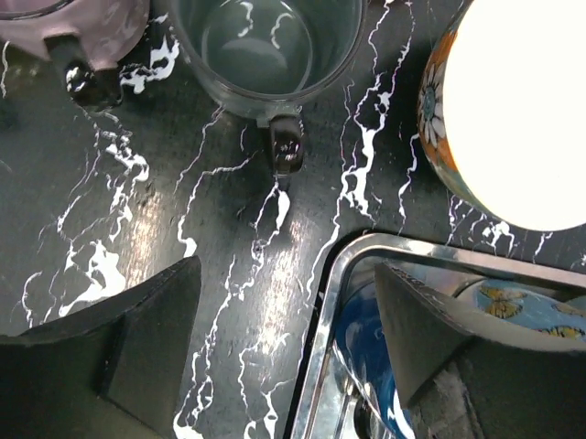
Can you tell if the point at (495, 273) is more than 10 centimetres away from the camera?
yes
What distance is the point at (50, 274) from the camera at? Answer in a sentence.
I'd estimate 23.6 centimetres.
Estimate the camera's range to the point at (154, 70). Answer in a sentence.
The point at (154, 70) sits about 23.0 centimetres away.
